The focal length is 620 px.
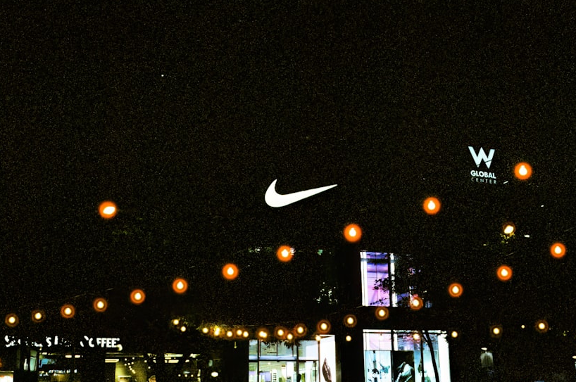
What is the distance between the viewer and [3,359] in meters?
27.4

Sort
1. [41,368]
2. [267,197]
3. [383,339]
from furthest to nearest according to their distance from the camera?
[383,339]
[41,368]
[267,197]

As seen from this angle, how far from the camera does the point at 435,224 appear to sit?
17.1 metres

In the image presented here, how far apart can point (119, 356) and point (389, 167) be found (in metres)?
15.4

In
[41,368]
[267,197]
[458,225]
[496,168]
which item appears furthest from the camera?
[496,168]

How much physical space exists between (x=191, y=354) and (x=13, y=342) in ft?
22.7

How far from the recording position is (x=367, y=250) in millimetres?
29658

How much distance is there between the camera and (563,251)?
11150mm

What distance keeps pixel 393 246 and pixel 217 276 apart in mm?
5305

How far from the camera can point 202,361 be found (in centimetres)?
2313

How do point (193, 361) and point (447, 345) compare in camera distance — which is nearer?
point (193, 361)

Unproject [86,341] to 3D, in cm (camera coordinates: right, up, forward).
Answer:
(-569, -425, 1775)

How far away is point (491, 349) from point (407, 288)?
3129 millimetres

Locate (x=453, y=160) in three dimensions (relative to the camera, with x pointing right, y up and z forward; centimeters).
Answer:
(1359, 255, 5103)

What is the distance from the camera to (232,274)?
1134 centimetres

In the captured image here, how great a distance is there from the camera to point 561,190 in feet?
56.1

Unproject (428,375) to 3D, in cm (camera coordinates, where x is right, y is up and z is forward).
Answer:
(697, -915, 3075)

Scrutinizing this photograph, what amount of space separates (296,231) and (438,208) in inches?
142

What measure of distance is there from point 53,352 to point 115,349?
219 inches

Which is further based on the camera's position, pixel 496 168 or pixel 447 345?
pixel 496 168

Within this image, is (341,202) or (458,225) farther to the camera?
(458,225)

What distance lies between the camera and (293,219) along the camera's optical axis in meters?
12.3

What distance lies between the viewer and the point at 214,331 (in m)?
22.2
